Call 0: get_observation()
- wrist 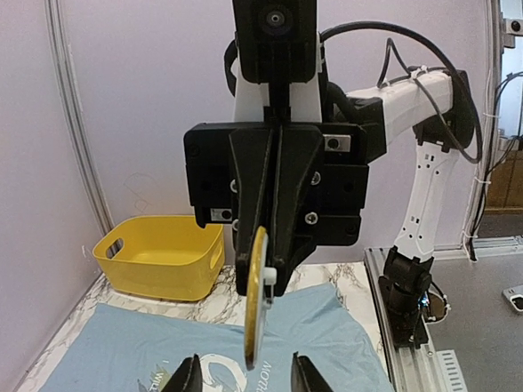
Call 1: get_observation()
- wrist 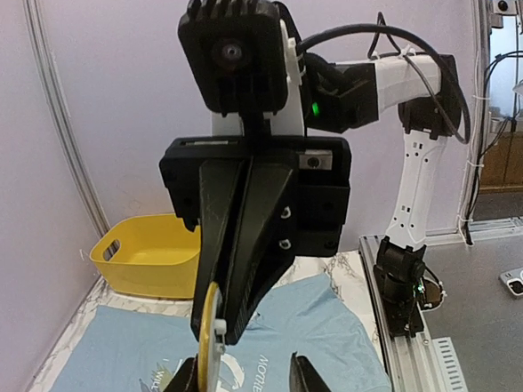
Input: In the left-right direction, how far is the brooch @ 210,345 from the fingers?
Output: left by 1.2 cm
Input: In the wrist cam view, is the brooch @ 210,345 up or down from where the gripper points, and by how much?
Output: up by 1.0 cm
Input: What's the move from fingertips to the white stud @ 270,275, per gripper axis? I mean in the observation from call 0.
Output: right by 0.7 cm; up by 3.3 cm; forward by 1.1 cm
